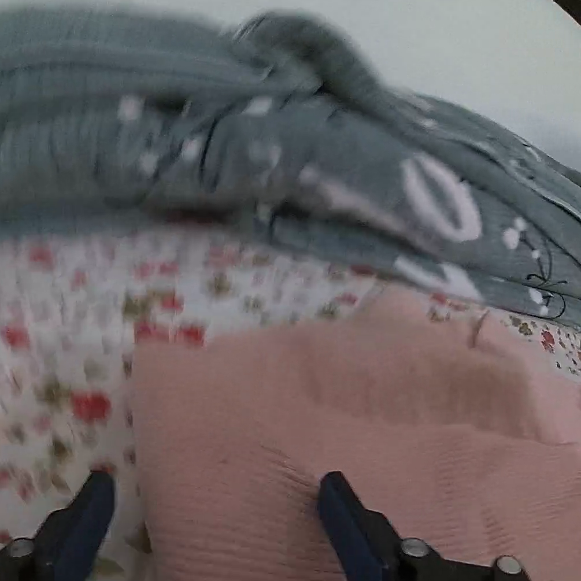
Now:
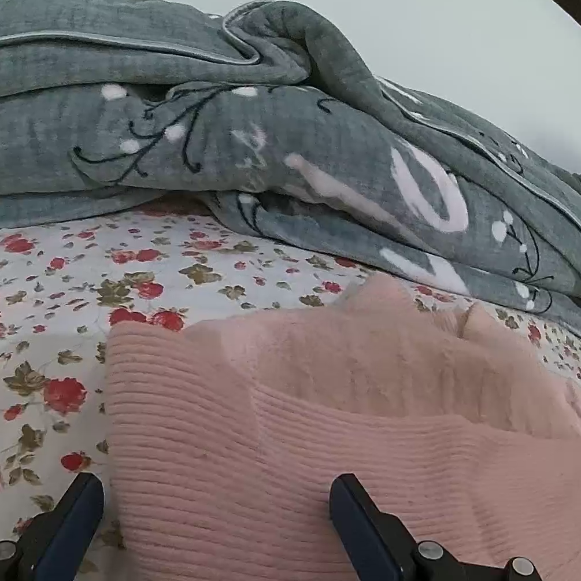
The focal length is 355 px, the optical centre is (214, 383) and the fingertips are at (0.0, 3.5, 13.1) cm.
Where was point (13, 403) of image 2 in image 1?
[41, 413]
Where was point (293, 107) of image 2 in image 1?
[306, 122]
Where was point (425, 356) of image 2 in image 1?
[436, 367]
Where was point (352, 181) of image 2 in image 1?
[366, 193]
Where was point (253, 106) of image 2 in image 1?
[267, 121]
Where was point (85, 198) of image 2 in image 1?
[106, 212]
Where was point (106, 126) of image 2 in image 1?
[125, 145]
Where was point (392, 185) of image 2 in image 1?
[404, 196]
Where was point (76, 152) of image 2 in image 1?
[96, 170]
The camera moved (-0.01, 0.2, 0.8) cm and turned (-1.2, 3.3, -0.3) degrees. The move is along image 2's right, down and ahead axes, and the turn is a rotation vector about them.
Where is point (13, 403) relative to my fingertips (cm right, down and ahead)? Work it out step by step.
Match in image 1: (41, 413)
Lens distortion: too large to triangulate
Depth ~ 13.7 cm
Right of the camera ~ -8.8 cm
Down from the camera ~ 0.9 cm
Offset = (right, down, depth) - fingertips = (-8.8, 0.9, 13.7) - (0.0, 3.5, 13.1) = (-8.8, -2.6, 0.6) cm
Between the fingers? no
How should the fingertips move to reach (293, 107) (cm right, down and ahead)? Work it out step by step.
Match in image 1: (306, 122)
Lens distortion: too large to triangulate
Depth ~ 19.7 cm
Right of the camera ~ 5.8 cm
Down from the camera ~ -20.2 cm
Offset = (right, down, depth) - fingertips = (5.8, -20.2, 19.7) - (0.0, 3.5, 13.1) = (5.8, -23.7, 6.6) cm
Between the fingers? no
